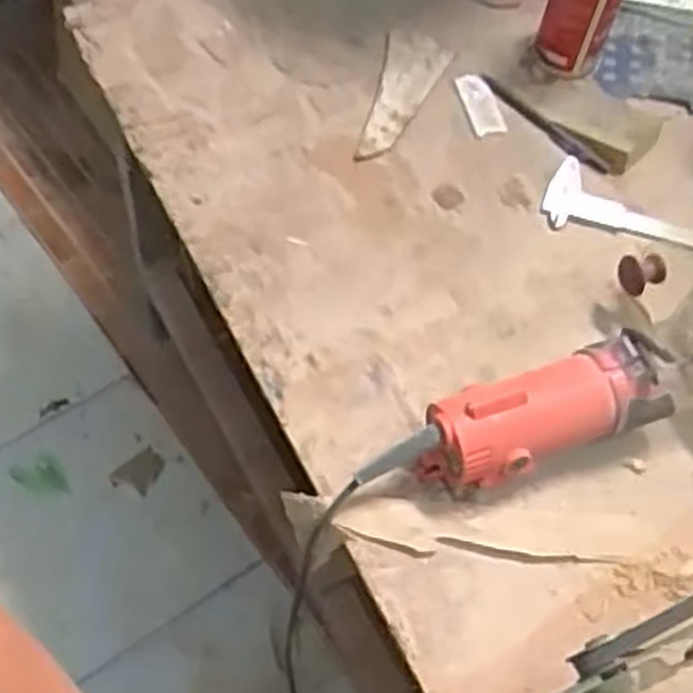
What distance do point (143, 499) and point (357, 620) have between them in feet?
1.499

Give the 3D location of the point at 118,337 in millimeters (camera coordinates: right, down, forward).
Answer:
(-391, -12, 1486)

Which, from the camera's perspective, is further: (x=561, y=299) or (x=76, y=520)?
(x=76, y=520)

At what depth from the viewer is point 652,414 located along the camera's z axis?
67.3 centimetres

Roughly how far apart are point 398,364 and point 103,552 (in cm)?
79.7

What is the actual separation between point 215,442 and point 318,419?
74.1 cm

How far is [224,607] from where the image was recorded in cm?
130.0

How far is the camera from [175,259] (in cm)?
122.5

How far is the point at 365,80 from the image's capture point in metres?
0.861

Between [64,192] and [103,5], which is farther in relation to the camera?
[64,192]

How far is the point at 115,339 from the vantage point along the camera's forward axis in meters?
1.485

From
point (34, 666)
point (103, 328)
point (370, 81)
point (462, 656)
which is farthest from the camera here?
point (103, 328)

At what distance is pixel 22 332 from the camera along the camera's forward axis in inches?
57.80

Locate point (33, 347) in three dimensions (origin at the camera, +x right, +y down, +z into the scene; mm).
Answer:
(-531, 3, 1462)

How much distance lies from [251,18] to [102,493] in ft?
2.603

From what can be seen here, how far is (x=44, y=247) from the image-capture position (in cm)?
155.2

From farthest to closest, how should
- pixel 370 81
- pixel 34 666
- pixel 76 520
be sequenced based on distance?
pixel 76 520
pixel 370 81
pixel 34 666

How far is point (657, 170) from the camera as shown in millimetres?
856

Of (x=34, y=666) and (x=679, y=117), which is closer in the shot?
(x=34, y=666)

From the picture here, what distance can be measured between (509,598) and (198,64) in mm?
562

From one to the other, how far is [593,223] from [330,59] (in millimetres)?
293

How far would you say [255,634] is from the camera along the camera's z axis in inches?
50.34

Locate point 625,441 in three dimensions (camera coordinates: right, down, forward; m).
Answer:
(0.221, 0.077, 0.705)
